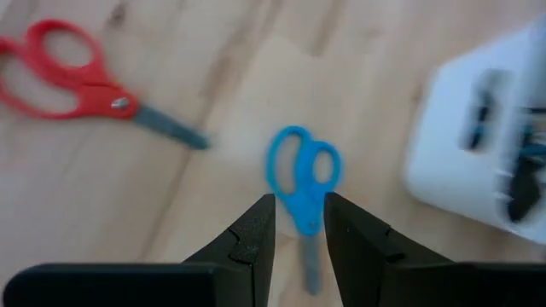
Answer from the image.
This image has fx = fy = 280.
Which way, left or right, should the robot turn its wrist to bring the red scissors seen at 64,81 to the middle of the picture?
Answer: left
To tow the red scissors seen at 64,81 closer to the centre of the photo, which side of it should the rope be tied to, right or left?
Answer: right
